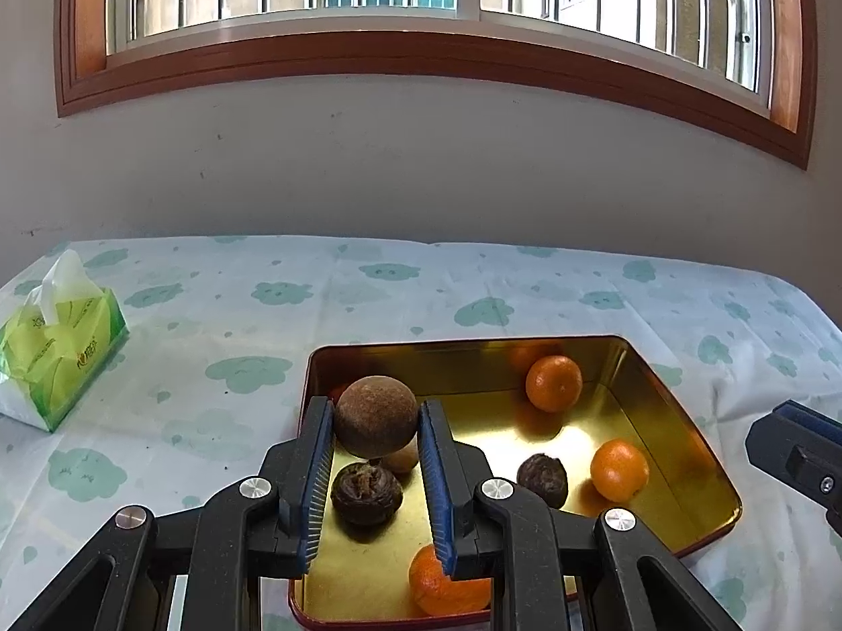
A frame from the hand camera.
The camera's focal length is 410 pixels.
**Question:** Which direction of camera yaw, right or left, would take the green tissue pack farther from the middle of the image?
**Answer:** right

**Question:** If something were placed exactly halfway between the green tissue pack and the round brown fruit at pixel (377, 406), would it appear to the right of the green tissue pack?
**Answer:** yes

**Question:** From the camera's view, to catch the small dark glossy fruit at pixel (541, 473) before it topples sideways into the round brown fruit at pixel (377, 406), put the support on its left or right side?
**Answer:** left

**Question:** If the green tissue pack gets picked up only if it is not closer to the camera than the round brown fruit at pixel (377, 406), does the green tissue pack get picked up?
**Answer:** yes

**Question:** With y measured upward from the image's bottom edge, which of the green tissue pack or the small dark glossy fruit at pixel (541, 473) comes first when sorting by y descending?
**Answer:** the green tissue pack

